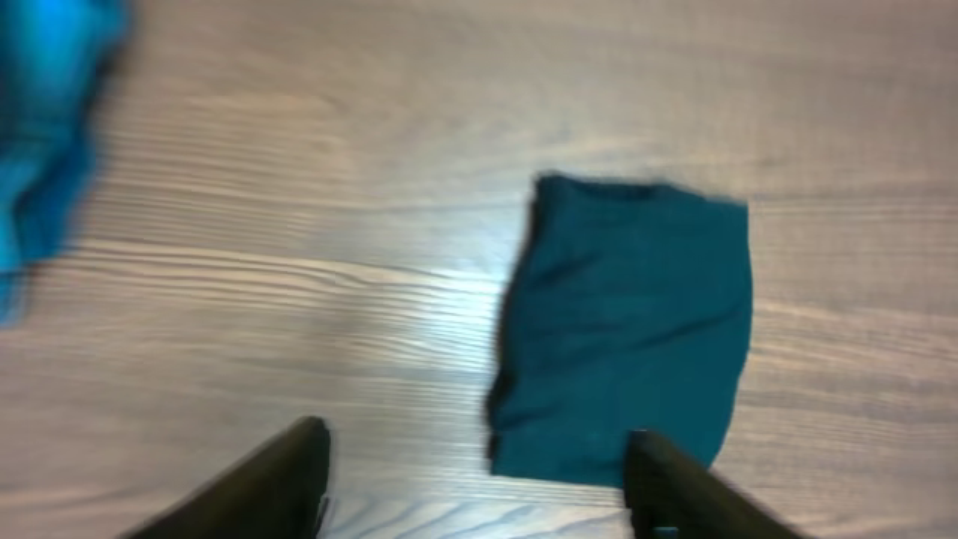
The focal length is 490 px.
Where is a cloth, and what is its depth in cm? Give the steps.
Location: (626, 327)
Opposite edges: (606, 484), (638, 186)
Size in the image = sqrt((638 - 606)^2 + (484 - 186)^2) = 300 px
Actual size ≈ 21.6 cm
Depth = focal length * actual size / size in the image = 490 * 21.6 / 300 = 35.3 cm
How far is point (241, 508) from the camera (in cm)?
6.9
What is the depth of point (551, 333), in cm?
33.7
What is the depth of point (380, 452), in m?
0.340
